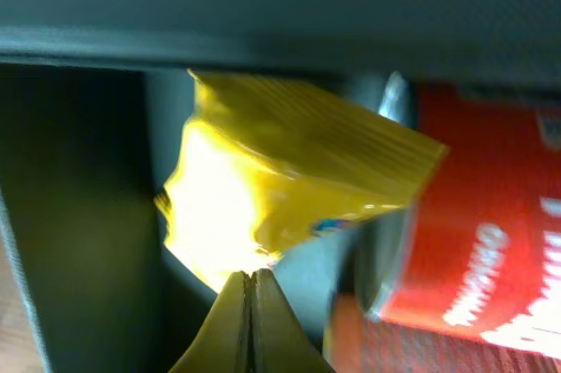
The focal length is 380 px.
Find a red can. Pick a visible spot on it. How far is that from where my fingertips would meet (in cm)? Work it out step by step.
Where the fingertips would meet: at (244, 299), depth ≈ 9.5 cm
Red can: at (490, 267), depth ≈ 7.4 cm
Ahead = object depth − fingertip depth = 7.4 − 9.5 = -2.1 cm
Right of the fingertips ≈ 4.8 cm
Down from the fingertips ≈ -1.4 cm
Straight-line distance = √(ahead² + right² + down²) = √((-2.1)² + 4.8² + (-1.4)²) = 5.4 cm
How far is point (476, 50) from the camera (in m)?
0.054
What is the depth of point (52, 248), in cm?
10.8
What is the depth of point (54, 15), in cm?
6.3
